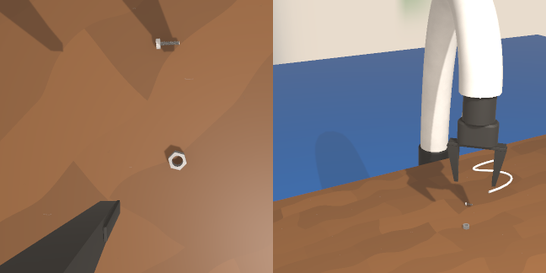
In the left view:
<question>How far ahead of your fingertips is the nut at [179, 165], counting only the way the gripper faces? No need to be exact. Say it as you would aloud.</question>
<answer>Four inches</answer>
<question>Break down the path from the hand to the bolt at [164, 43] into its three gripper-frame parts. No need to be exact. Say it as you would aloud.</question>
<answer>Left: one inch, then up: three inches, then forward: four inches</answer>
